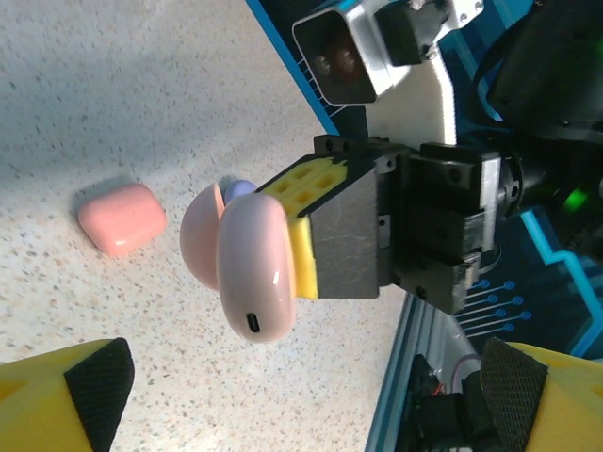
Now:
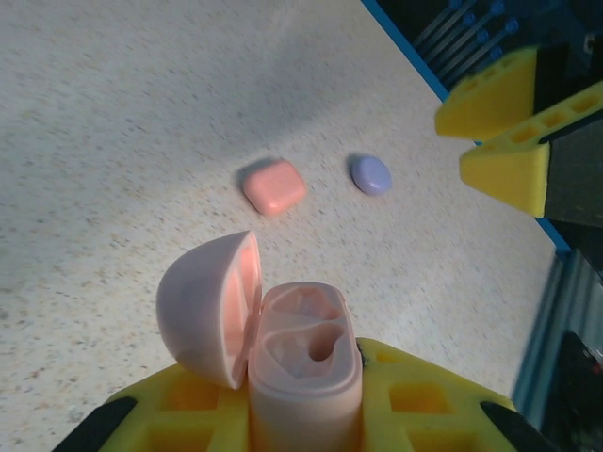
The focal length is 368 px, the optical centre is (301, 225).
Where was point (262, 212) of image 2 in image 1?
[104, 249]
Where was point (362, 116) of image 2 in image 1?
[240, 132]
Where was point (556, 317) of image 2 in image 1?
[409, 341]
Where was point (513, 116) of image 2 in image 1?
hidden
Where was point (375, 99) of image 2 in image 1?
[255, 115]
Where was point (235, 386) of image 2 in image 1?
out of view
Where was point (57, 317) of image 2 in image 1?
out of view
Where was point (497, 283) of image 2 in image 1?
[362, 313]
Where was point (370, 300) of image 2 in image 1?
[236, 349]
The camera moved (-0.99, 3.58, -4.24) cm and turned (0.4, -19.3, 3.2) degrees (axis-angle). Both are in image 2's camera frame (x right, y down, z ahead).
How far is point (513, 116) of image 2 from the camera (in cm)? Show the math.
Match in image 1: hidden, so can't triangulate
Depth by eye ≈ 21.7 cm
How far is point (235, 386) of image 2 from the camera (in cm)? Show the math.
Match in image 1: out of view, so can't triangulate
Depth by eye ≈ 6.3 cm
